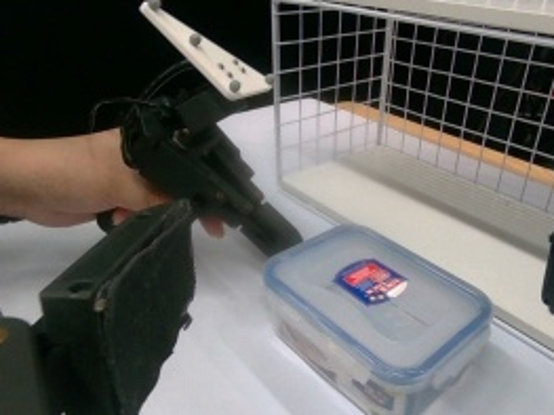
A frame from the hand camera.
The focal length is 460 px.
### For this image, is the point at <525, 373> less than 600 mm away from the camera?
Yes

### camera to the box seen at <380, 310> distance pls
251 mm

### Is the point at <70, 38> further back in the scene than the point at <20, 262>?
Yes

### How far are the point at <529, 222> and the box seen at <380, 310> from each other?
225 mm

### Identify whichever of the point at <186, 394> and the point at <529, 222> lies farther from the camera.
The point at <529, 222>

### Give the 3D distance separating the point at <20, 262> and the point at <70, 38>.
609 mm

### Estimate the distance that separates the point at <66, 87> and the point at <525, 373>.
885 mm

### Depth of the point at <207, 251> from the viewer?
393 mm

